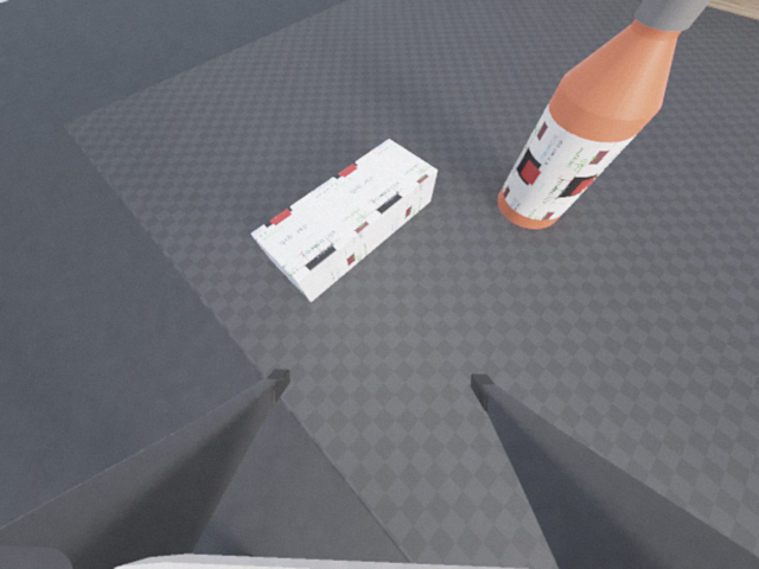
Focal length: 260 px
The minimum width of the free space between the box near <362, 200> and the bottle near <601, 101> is 8 cm.
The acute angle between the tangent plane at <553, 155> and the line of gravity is 0°.
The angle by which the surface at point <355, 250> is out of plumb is 0°.
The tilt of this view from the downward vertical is 25°.
